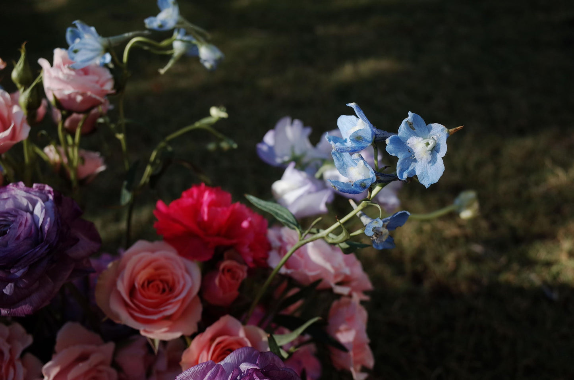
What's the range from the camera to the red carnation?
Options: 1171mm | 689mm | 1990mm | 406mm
406mm
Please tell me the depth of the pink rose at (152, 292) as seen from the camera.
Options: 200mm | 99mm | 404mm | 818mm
404mm
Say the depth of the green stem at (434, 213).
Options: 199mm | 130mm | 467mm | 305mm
467mm
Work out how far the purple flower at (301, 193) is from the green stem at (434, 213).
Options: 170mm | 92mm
92mm
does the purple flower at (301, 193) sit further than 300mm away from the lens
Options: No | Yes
Yes
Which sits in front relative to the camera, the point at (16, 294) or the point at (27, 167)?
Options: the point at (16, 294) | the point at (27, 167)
the point at (16, 294)
